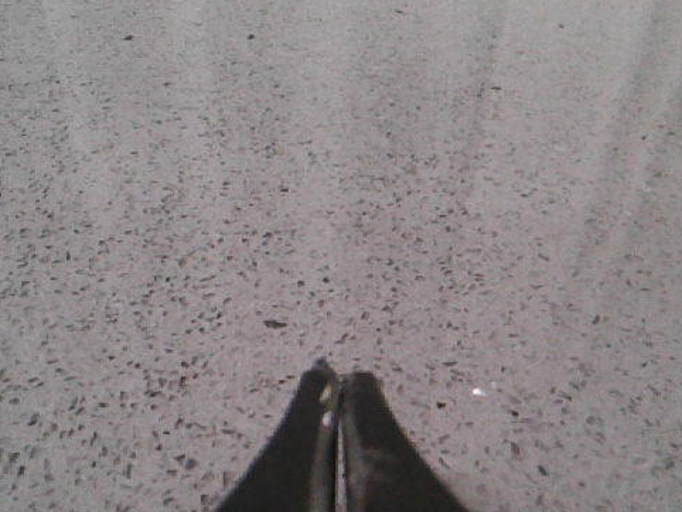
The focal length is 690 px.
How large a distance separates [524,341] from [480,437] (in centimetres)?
3.6

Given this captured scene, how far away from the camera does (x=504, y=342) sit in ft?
0.616

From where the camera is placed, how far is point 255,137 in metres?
0.268

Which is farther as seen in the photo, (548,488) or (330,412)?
(548,488)

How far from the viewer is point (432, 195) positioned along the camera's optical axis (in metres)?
0.243

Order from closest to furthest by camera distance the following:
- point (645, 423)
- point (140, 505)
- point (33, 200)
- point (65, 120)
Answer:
point (140, 505)
point (645, 423)
point (33, 200)
point (65, 120)

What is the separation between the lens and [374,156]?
0.262 m

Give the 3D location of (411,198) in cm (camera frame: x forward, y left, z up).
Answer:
(24.1, -2.4, 2.0)

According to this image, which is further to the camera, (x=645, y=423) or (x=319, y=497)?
(x=645, y=423)

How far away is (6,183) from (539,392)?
0.183 meters

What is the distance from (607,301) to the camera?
0.202 metres

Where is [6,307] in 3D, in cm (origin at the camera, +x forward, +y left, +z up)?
(19.0, 9.1, -1.4)

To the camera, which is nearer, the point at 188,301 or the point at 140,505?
the point at 140,505

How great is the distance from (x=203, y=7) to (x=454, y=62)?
145 millimetres

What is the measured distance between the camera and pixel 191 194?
235mm

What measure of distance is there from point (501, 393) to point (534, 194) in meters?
0.095

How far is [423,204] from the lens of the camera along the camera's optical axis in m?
0.238

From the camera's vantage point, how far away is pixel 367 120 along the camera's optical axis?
284mm

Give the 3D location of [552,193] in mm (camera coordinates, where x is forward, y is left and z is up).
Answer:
(247, -75, 23)

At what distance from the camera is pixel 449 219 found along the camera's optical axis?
23.2cm

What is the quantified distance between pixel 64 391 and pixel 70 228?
0.218 ft

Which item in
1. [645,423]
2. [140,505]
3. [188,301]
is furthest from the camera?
[188,301]

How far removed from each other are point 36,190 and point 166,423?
0.367 ft
